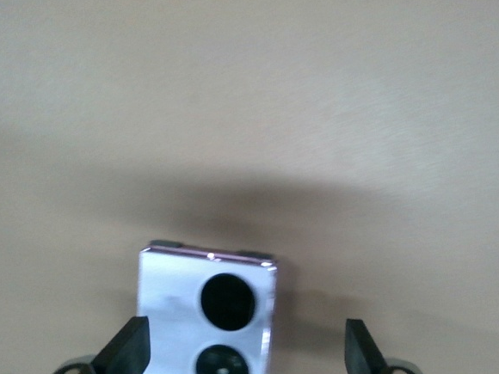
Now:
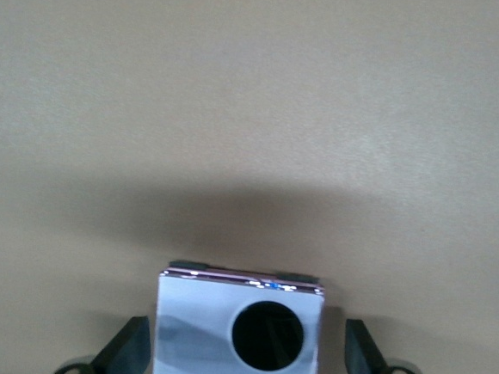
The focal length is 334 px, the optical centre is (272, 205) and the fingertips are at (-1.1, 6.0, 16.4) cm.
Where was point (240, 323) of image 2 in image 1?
[206, 291]
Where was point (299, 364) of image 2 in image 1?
[254, 327]
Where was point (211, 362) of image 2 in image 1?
[181, 324]
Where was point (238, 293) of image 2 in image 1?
[202, 267]
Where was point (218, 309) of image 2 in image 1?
[186, 279]
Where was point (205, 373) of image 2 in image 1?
[177, 333]
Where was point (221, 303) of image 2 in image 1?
[189, 275]
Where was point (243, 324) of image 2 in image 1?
[208, 293]
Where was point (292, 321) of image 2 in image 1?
[248, 290]
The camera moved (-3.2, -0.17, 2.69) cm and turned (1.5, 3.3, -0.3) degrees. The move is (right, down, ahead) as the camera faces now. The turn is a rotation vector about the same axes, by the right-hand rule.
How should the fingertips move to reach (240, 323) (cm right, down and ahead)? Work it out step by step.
In image 1: (206, 291)
Lens distortion: small
Without the rotation = (206, 291) rotated by (-1.5, -3.3, 0.3) degrees = (185, 301)
Shift in x = 185 - 240 = -55 px
Pixels from centre = 185 - 272 = -87 px
Depth = (focal length * move right - pixels from centre * move ahead) / shift = (334 * (-3.2) - (-87) * 2.69) / (-55) = (-1068.8 - (-234.03)) / (-55) = -834.77 / (-55) = 15.2 cm
Right of the camera = (x - centre x) * depth / focal length = (240 - 272) * 15.2 / 334 = -1.5 cm
Down from the camera = (y - centre y) * depth / focal length = (323 - 205) * 15.2 / 334 = 5.4 cm
From the fingertips = (right, down, depth) - fingertips = (-1.5, 5.4, 15.2) - (-1.1, 6.0, 16.4) = (-0.4, -0.6, -1.2) cm
Between the fingers? yes
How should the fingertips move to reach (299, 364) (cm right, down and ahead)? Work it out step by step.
In image 1: (254, 327)
Lens distortion: small
Without the rotation = (254, 327) rotated by (-1.5, -3.3, 0.3) degrees = (234, 337)
Shift in x = 234 - 299 = -65 px
Pixels from centre = 234 - 272 = -38 px
Depth = (focal length * move right - pixels from centre * move ahead) / shift = (334 * (-3.2) - (-38) * 2.69) / (-65) = (-1068.8 - (-102.22)) / (-65) = -966.58 / (-65) = 14.9 cm
Right of the camera = (x - centre x) * depth / focal length = (299 - 272) * 14.9 / 334 = 1.2 cm
Down from the camera = (y - centre y) * depth / focal length = (364 - 205) * 14.9 / 334 = 7.1 cm
From the fingertips = (right, down, depth) - fingertips = (1.2, 7.1, 14.9) - (-1.1, 6.0, 16.4) = (2.3, 1.1, -1.5) cm
Between the fingers? maybe
